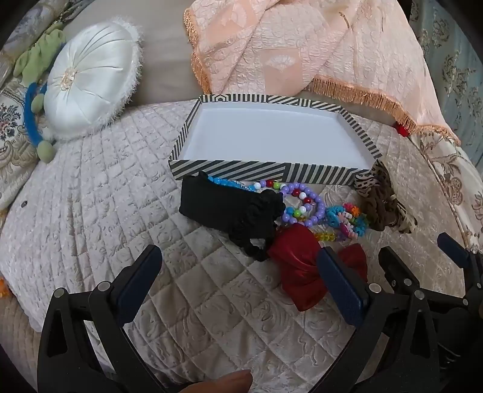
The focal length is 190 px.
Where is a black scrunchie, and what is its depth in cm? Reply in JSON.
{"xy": [229, 208], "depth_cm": 17.1}
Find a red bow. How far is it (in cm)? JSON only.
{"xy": [302, 268], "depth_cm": 14.7}
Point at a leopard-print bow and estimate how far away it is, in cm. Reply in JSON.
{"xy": [383, 206], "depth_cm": 17.9}
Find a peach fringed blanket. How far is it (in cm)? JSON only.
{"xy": [302, 51], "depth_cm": 32.5}
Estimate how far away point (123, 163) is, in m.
0.283
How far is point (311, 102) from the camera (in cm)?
36.0
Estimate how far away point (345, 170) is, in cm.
21.9
